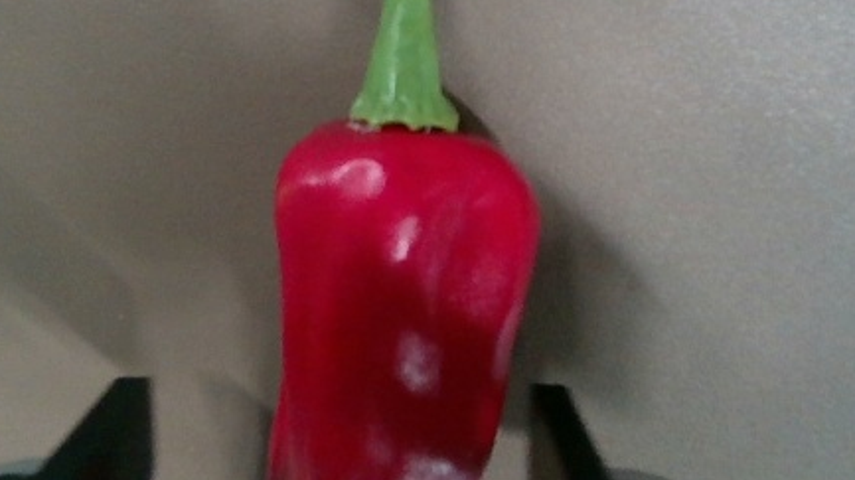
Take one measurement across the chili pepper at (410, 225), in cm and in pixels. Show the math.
True span: about 3.9 cm
Opposite edges: (276, 218), (538, 232)
Span in pixels = sqrt((538 - 276)^2 + (232 - 218)^2) = 262 px
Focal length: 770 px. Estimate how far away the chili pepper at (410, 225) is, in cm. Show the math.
Depth = focal length * true span / span in pixels = 770 * 3.9 / 262 = 11.5 cm
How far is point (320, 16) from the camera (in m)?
0.13
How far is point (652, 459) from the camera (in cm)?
14.9
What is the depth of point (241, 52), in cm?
13.7
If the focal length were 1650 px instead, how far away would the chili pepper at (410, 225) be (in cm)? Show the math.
Depth = focal length * true span / span in pixels = 1650 * 3.9 / 262 = 24.6 cm
